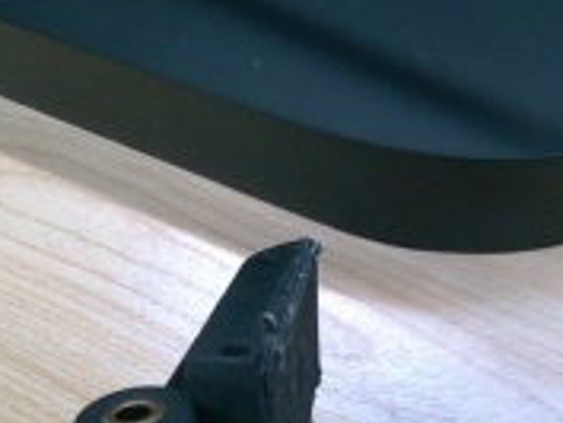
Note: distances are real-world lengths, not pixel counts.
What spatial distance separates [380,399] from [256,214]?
0.055 metres

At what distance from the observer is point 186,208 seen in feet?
0.550

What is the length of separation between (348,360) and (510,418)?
34 millimetres

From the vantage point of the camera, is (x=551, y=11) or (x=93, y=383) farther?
(x=551, y=11)

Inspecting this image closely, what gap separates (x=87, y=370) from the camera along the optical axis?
0.465 ft

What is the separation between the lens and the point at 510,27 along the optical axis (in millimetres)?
202

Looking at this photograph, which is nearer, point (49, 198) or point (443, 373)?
point (443, 373)

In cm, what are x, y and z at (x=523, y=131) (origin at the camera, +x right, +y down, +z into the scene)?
(6.2, -2.1, 17.1)

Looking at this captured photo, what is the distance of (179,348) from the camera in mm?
143

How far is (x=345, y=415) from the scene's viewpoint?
129 mm

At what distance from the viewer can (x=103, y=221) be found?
6.60 inches

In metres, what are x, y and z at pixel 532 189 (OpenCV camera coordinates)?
(0.050, -0.005, 0.132)

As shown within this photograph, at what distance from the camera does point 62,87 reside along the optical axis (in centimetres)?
17.9

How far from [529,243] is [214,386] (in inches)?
3.82

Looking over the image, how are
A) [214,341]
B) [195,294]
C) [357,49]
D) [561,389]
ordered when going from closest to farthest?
[214,341] → [561,389] → [195,294] → [357,49]

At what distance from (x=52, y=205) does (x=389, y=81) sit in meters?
0.091

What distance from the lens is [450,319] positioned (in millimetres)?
139

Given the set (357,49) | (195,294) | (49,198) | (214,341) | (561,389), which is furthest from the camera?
(357,49)

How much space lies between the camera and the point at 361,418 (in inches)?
5.03

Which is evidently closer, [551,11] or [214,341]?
[214,341]

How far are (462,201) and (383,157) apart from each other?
0.75 inches

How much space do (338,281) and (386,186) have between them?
0.024 meters

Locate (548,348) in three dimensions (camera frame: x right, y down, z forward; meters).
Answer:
(0.054, 0.028, 0.132)
